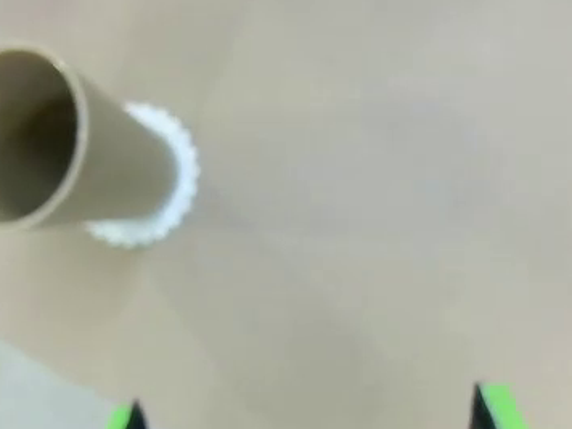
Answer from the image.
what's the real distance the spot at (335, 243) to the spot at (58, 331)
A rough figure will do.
around 214 mm
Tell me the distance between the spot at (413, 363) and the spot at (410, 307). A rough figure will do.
around 37 mm
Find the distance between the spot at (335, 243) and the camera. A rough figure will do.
around 384 mm
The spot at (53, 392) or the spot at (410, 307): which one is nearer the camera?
the spot at (410, 307)
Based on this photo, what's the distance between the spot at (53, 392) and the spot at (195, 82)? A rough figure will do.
around 1141 mm
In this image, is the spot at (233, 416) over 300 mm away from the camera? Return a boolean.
true
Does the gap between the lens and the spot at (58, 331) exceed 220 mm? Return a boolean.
true
